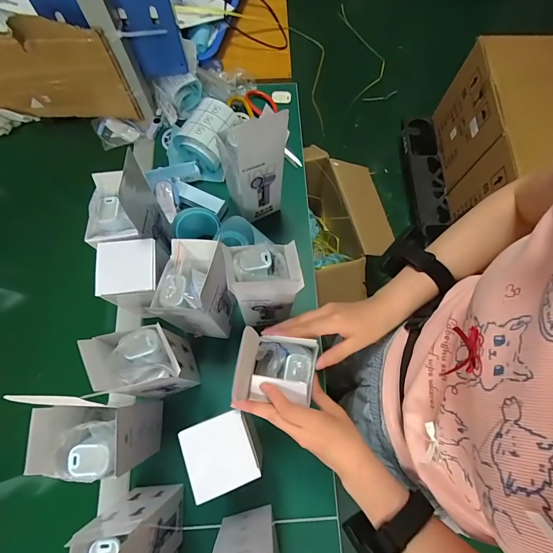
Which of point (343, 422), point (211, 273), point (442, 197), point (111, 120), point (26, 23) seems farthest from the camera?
point (442, 197)

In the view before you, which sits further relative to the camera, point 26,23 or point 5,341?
point 5,341

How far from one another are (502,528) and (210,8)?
91.8 cm

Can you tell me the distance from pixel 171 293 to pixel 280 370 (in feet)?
0.519

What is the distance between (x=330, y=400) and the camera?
14.81 inches

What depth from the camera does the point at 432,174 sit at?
1.328 metres

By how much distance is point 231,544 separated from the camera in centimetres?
37.8

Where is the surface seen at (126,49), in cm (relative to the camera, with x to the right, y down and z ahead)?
(-25.0, -37.8, 55.7)

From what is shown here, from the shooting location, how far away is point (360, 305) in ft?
1.295

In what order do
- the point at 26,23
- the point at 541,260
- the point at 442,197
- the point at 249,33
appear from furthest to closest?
the point at 442,197, the point at 249,33, the point at 26,23, the point at 541,260

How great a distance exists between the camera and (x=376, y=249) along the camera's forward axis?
1214 mm

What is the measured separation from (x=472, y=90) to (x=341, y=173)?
1.760 feet

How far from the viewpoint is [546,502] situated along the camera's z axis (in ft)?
0.565

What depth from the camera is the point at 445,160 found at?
4.303ft

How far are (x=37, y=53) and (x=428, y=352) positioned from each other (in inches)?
27.96

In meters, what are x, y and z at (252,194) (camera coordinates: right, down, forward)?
(-0.038, -0.133, 0.538)

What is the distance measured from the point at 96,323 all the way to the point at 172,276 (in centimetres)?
48.1

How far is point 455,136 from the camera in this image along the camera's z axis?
4.090 feet

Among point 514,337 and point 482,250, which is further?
point 482,250

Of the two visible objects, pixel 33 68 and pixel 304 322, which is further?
pixel 33 68

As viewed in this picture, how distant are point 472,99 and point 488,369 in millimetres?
1215

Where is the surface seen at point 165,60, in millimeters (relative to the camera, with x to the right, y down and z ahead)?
(-203, -396, 611)

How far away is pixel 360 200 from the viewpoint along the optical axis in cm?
112.2
